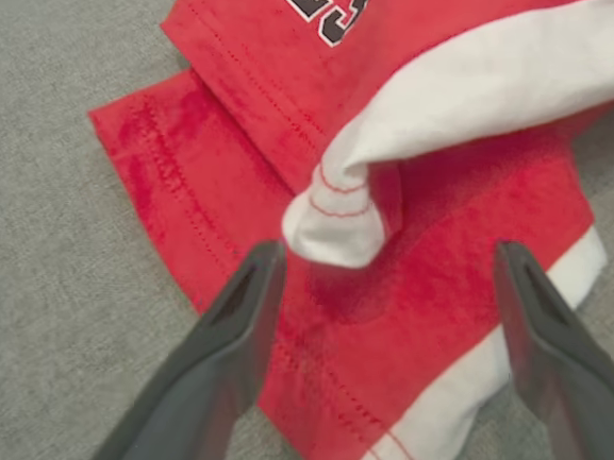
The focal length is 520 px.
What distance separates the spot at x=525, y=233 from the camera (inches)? ~4.5 inches
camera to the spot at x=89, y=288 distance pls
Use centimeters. ~15.7 centimeters
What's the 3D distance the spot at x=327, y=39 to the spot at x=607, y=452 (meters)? ~0.138 meters
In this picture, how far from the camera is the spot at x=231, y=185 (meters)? ~0.160 meters
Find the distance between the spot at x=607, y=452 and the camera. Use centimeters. ~6.2 centimeters
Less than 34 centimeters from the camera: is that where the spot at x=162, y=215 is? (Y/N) Y
